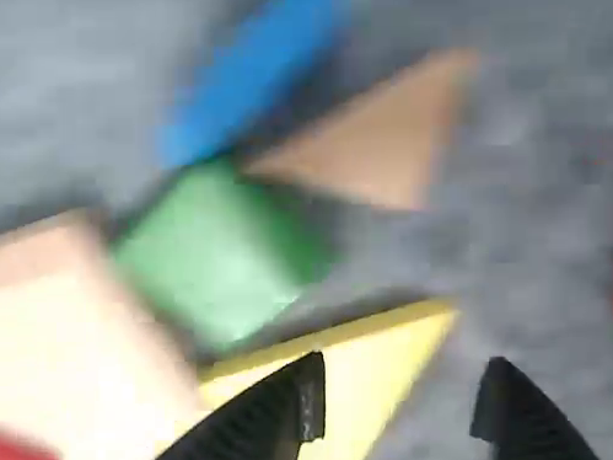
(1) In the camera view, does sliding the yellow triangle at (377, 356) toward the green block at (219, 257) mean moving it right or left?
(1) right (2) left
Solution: (2) left
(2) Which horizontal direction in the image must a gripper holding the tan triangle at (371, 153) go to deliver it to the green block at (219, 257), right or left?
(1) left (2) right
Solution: (1) left
